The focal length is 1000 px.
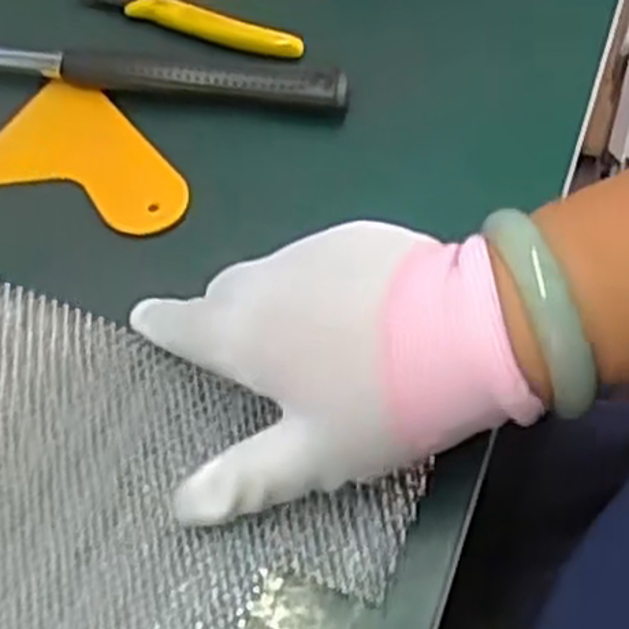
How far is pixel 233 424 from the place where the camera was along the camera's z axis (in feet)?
1.229

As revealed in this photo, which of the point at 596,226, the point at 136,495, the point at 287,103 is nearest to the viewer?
the point at 596,226

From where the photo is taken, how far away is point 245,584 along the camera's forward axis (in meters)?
0.347

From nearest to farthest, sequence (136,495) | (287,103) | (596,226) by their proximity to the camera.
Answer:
(596,226)
(136,495)
(287,103)

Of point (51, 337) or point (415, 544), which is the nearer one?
point (415, 544)

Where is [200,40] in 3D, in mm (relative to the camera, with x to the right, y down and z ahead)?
(-57, -136, 491)

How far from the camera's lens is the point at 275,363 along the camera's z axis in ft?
1.116

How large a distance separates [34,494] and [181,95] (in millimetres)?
197

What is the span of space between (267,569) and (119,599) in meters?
0.050

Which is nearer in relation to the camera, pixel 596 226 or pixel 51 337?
pixel 596 226

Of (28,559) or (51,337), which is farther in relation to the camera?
(51,337)

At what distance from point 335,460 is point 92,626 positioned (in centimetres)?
9.9

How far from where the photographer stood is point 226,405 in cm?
37.7

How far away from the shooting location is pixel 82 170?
0.442 m

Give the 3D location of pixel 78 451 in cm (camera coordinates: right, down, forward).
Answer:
(-8.7, 5.1, 37.7)

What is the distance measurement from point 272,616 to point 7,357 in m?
0.144

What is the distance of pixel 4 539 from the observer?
1.178 feet

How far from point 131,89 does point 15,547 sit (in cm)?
21.7

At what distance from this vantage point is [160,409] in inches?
15.00

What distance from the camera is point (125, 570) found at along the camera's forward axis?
351 mm

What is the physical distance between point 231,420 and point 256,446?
3.8 centimetres

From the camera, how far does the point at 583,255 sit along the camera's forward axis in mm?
327

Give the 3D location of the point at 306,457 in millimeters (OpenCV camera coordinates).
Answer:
(-2, 47, 335)
